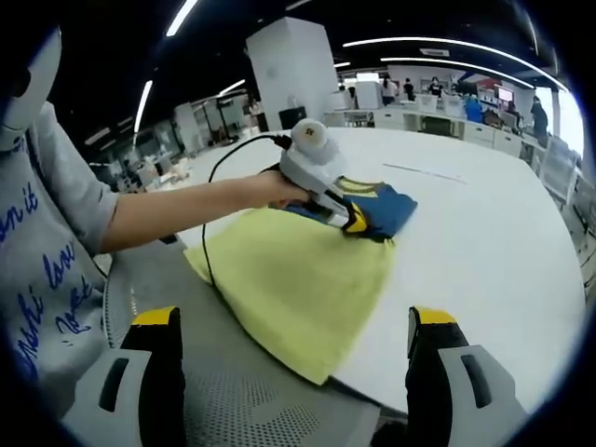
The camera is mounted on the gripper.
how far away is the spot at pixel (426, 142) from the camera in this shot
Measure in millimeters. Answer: 726 mm
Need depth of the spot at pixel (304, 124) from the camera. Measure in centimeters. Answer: 18.8 cm
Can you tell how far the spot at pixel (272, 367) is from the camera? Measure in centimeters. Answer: 18.6 cm
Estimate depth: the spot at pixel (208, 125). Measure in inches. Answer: 197.6 in
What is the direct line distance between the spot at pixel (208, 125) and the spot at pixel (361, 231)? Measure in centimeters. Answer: 619.4 cm
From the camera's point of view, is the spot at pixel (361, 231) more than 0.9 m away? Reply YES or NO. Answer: NO
